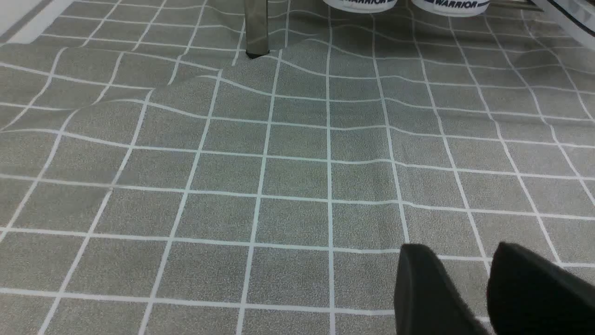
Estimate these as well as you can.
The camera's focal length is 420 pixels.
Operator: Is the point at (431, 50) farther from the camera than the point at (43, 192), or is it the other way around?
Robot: the point at (431, 50)
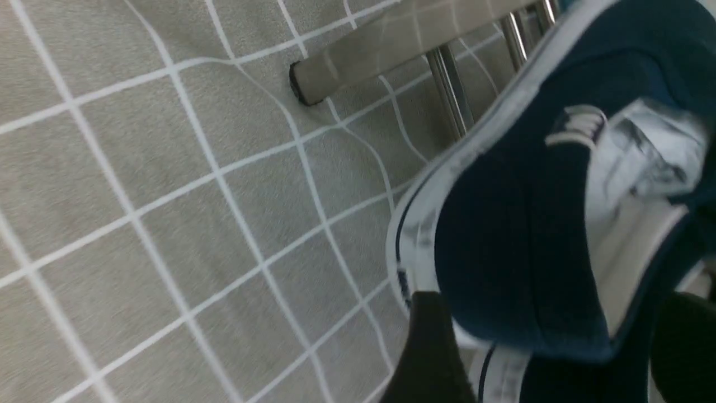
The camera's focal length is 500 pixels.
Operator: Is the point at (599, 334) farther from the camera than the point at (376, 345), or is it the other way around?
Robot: the point at (376, 345)
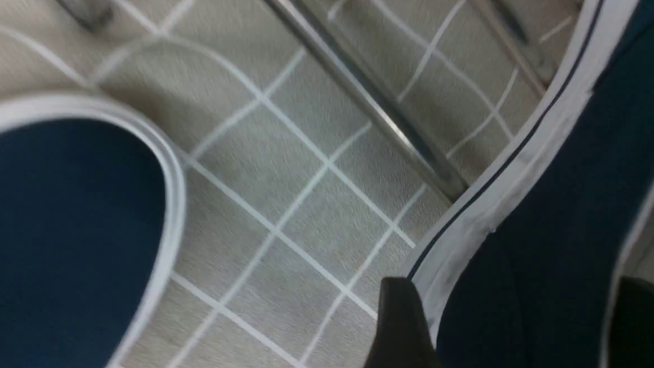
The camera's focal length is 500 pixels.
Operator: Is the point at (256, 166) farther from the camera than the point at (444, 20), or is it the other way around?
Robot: the point at (444, 20)
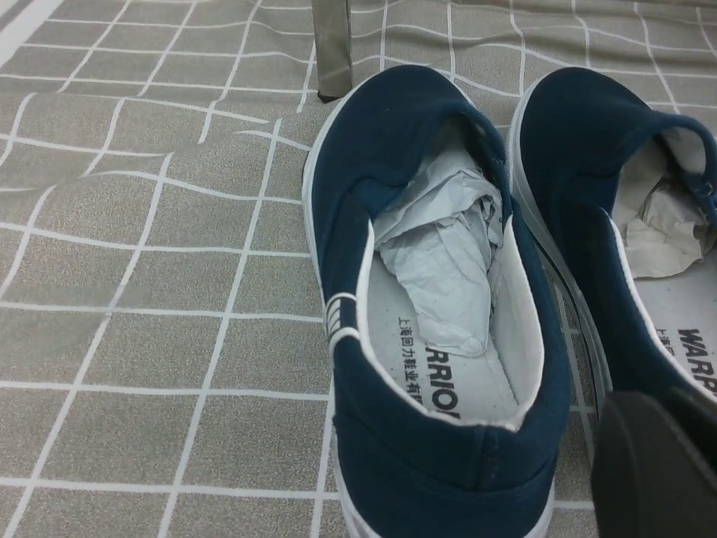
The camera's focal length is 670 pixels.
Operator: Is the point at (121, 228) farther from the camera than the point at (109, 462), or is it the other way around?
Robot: the point at (121, 228)
